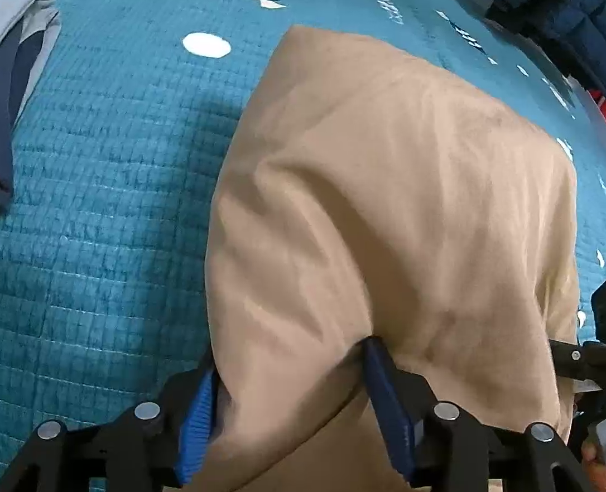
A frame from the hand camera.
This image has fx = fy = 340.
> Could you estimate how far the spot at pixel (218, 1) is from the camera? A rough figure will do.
About 28 centimetres
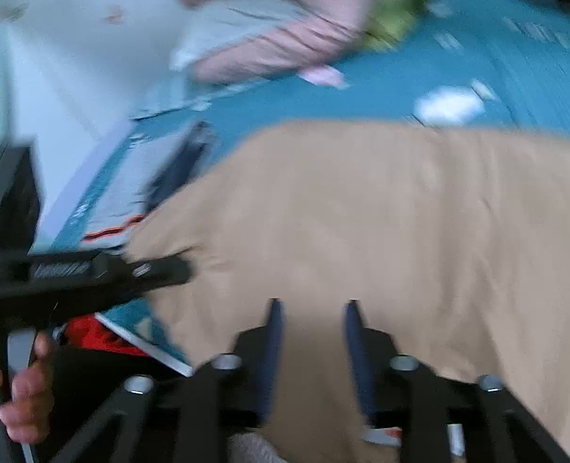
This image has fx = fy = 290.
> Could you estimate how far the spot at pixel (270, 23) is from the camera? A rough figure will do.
About 50 centimetres
